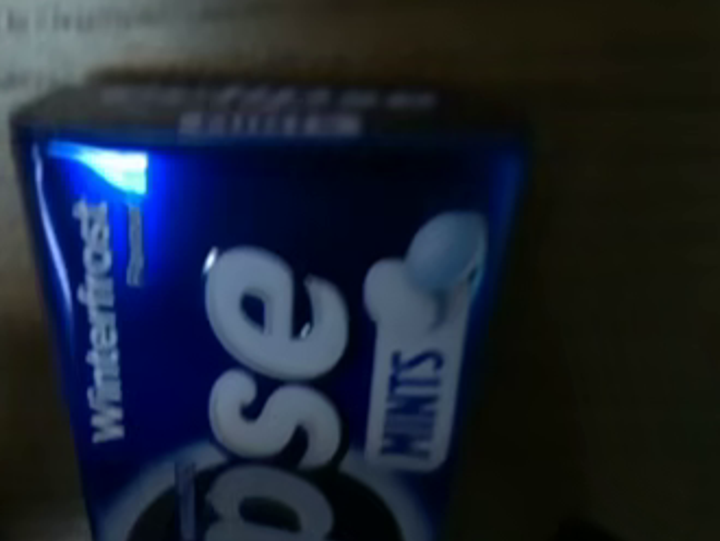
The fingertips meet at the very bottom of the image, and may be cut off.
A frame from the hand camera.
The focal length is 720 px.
- the mint box @ column 276, row 404 distance (gripper tips) (m): 0.046
